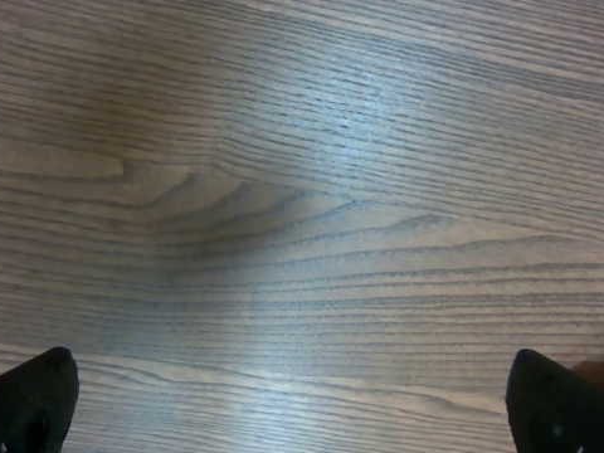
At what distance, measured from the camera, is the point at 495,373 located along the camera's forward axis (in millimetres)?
292

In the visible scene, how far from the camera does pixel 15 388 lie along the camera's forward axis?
0.221ft

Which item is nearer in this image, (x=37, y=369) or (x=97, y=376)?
(x=37, y=369)

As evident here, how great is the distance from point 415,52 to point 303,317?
17.0 cm

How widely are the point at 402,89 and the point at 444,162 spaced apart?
1.99 inches

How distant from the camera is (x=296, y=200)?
241 millimetres

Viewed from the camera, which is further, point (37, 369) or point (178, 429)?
point (178, 429)

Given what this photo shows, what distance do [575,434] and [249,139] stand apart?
194mm

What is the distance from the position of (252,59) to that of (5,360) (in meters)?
0.233

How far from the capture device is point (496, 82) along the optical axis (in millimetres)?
239

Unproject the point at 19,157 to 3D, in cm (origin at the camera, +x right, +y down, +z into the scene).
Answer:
(-15.3, -3.7, 21.4)

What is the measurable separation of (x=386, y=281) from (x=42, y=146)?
215 mm

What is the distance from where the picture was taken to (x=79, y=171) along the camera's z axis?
220mm

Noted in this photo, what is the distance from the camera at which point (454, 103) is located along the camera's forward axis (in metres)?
0.239

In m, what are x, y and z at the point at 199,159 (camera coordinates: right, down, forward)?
(-0.058, -0.038, 0.227)

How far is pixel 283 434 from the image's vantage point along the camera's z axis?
0.926ft

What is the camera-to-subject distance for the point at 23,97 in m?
0.206

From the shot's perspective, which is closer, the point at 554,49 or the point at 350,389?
the point at 554,49

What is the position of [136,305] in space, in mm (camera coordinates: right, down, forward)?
(-101, 48, 244)

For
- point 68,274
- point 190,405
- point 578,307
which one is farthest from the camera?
point 578,307

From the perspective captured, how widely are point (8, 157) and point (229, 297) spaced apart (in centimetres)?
14.5

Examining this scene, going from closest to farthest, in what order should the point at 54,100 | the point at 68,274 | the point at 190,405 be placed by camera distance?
the point at 54,100 < the point at 68,274 < the point at 190,405

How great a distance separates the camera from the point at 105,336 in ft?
0.808
